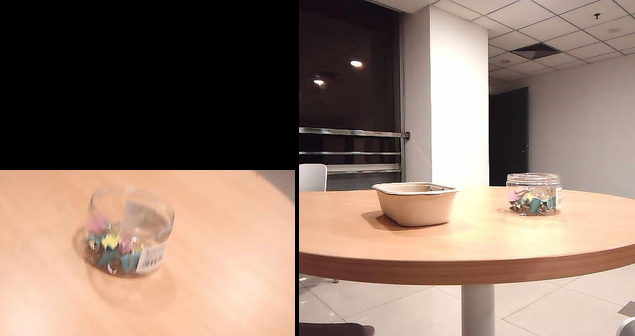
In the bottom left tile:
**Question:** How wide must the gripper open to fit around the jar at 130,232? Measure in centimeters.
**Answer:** About 9.2 cm.

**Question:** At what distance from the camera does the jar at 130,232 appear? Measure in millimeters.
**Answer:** About 418 mm.

